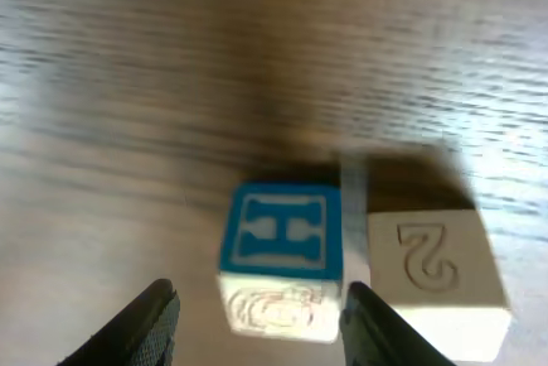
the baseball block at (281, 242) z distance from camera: 102 mm
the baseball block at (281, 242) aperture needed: 29 mm
